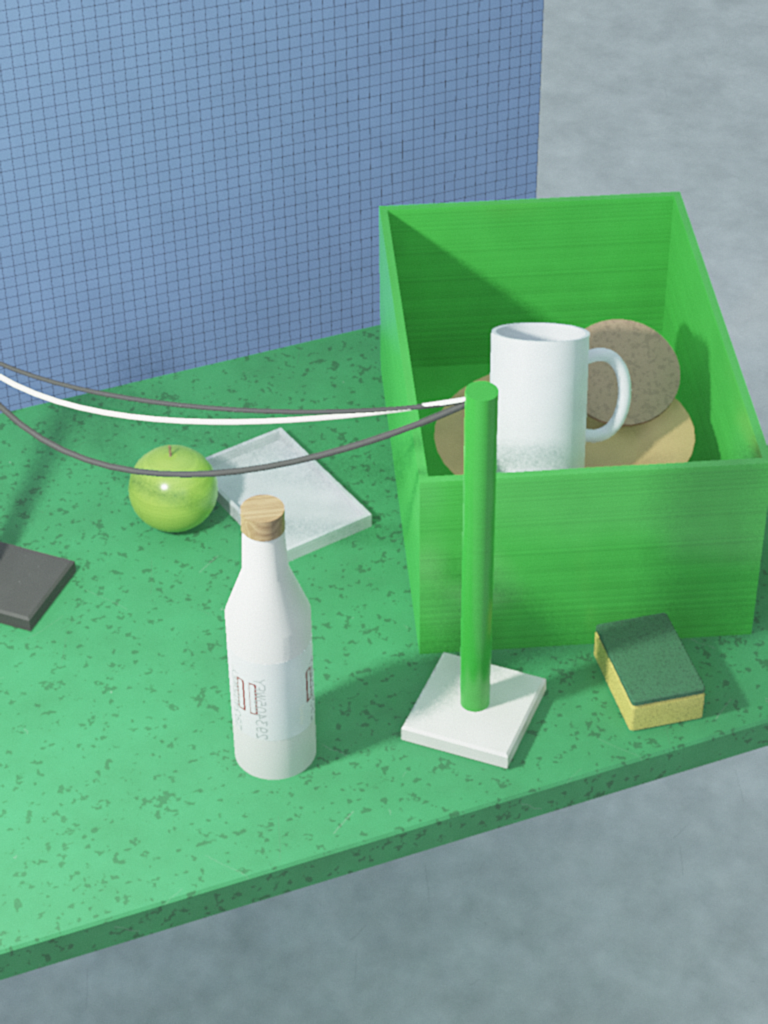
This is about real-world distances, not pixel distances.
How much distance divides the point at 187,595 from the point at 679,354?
485 mm

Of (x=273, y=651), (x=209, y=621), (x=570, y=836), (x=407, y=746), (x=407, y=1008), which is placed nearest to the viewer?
(x=273, y=651)

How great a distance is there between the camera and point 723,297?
322.1 cm

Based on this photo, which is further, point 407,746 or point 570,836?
point 570,836

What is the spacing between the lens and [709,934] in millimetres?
2330

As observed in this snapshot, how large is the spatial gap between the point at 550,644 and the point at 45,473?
1.549ft

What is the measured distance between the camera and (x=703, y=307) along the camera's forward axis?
186.5cm

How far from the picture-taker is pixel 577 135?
357.1 centimetres

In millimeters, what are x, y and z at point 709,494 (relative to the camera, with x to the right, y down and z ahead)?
(241, -13, 1691)

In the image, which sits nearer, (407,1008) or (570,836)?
(407,1008)

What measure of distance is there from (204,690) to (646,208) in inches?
23.03

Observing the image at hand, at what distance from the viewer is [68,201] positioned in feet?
7.05

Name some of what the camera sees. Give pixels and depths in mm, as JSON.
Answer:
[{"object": "coaster", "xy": [642, 367], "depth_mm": 1866}, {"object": "bottle", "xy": [270, 651], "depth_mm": 1587}]

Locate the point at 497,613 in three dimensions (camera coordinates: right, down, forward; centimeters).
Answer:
(8.7, 7.8, 174.9)

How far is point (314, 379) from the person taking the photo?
2.05 meters

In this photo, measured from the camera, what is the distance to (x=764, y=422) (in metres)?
3.00

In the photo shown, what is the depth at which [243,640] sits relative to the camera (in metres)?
1.59

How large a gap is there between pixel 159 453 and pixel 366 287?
0.54 m
